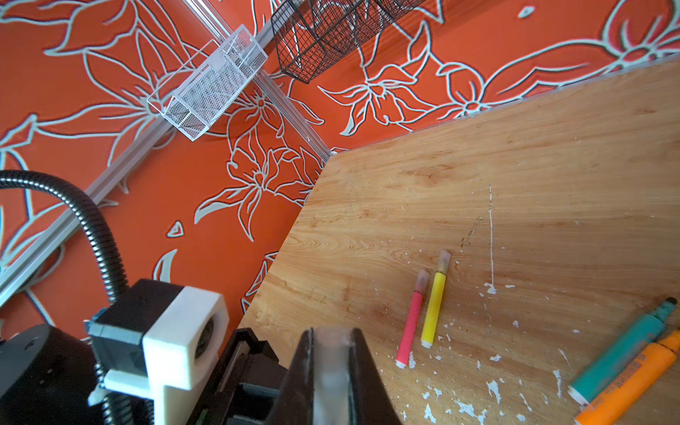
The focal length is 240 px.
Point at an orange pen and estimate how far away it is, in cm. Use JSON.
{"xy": [610, 404], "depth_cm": 20.2}
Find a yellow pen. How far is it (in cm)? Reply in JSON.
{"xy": [445, 257], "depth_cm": 37.2}
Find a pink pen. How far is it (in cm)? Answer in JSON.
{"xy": [421, 284], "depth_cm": 37.4}
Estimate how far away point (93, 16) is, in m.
0.51
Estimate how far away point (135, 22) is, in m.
0.56
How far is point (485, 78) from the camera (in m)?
0.49
